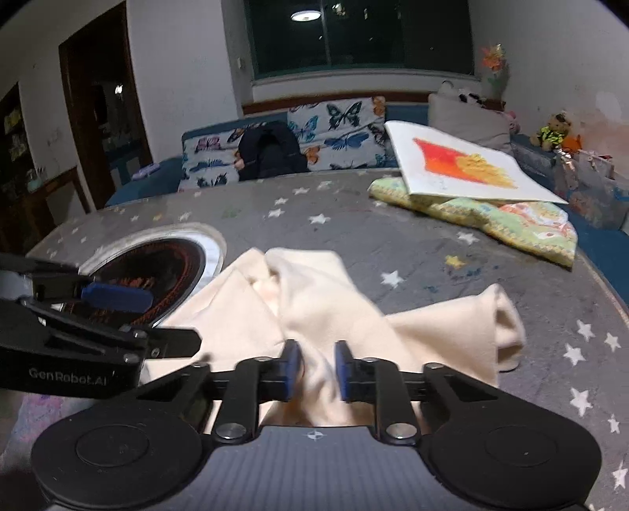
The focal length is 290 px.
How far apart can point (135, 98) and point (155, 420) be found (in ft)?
8.010

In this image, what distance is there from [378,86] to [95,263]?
235.0 centimetres

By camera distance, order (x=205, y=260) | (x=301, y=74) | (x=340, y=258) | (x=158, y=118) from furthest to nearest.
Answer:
(x=301, y=74) > (x=158, y=118) > (x=205, y=260) > (x=340, y=258)

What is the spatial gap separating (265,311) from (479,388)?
0.129 metres

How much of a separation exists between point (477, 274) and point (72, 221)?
37.68 inches

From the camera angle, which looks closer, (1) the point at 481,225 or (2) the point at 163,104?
(1) the point at 481,225

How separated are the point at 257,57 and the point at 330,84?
72.7cm

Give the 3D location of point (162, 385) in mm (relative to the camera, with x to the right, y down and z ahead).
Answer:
(-45, 33, 73)

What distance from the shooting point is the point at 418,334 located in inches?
5.76

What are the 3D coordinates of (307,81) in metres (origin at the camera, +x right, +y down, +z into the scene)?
(-0.077, -1.565, 1.986)

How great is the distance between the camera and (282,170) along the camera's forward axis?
1.407 metres

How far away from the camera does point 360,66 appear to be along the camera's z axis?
201.4cm

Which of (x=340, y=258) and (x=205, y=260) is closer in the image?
(x=340, y=258)

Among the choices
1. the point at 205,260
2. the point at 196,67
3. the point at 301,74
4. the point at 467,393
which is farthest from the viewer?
the point at 301,74

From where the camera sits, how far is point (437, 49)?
6.012ft

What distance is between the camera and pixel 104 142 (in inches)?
102.15

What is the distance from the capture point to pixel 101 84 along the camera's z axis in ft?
7.513

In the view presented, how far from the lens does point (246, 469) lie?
4.5 cm

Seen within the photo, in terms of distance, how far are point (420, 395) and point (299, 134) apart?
1.734m

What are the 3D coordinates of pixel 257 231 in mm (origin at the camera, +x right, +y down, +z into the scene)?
(-76, -56, 369)

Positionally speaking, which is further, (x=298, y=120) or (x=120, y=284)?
(x=298, y=120)

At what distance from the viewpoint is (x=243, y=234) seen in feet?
1.216

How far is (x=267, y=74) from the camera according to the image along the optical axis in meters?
2.083
